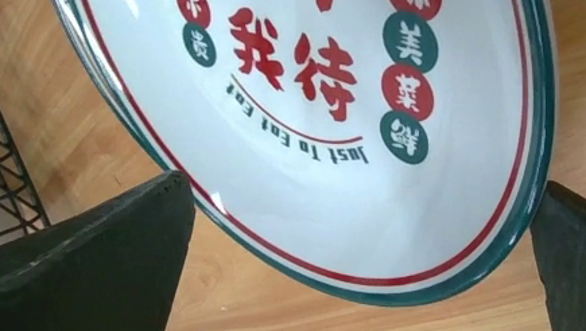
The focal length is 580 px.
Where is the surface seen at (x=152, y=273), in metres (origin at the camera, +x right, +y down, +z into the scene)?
(-0.029, 0.023, 0.133)

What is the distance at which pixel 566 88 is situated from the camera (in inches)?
6.15

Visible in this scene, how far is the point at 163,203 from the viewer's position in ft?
0.450

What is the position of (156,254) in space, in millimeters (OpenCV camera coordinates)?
(-29, 19, 135)

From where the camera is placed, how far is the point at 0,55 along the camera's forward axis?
0.372 metres

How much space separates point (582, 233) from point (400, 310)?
0.174 meters

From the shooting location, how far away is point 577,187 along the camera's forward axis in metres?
0.172

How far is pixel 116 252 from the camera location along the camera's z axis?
0.116 metres

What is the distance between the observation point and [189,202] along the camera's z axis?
156mm

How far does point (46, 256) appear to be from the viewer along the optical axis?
9.8cm

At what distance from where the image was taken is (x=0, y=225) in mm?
467

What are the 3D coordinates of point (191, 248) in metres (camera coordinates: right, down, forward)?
(-0.058, 0.048, 0.361)

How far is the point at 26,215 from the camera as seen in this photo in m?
0.487
